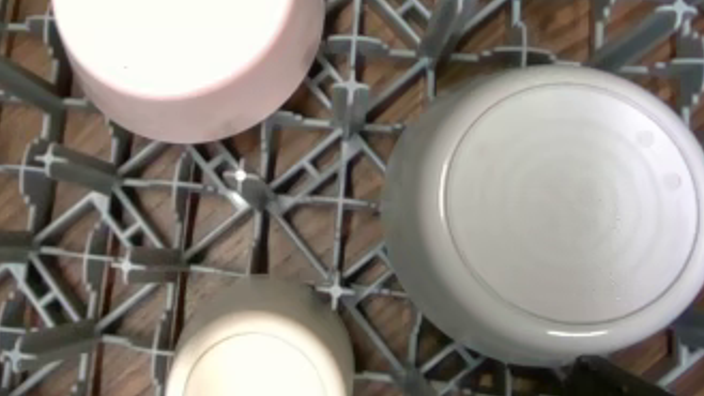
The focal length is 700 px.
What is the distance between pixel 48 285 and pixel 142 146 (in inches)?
3.21

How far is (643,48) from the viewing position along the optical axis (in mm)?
292

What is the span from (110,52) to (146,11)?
0.069ft

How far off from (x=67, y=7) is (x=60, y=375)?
17.5 centimetres

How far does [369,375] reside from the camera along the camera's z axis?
0.32m

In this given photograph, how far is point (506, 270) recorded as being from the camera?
0.24 m

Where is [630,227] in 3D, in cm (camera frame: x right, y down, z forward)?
(8.9, 0.9, 24.7)

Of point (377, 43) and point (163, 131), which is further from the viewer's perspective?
point (377, 43)

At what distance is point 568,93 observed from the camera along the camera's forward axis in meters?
0.25

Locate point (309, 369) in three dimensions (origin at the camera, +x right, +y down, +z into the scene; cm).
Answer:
(-1.4, 5.3, 22.2)

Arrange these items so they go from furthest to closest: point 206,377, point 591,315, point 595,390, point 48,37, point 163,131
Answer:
point 48,37, point 163,131, point 591,315, point 206,377, point 595,390

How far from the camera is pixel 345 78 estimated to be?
1.107 ft

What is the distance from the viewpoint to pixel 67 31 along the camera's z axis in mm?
252

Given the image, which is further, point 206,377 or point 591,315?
point 591,315

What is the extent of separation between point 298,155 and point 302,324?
123 millimetres

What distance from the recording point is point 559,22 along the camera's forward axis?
345 mm

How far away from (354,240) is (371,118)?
0.06 metres

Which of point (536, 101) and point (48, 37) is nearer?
point (536, 101)

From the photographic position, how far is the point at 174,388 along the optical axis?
8.61 inches

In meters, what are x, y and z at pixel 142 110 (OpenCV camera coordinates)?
(-0.083, -0.035, 0.266)

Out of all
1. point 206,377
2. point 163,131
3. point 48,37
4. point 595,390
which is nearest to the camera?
point 595,390

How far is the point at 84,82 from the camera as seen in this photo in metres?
0.27

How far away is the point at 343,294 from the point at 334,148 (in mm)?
68
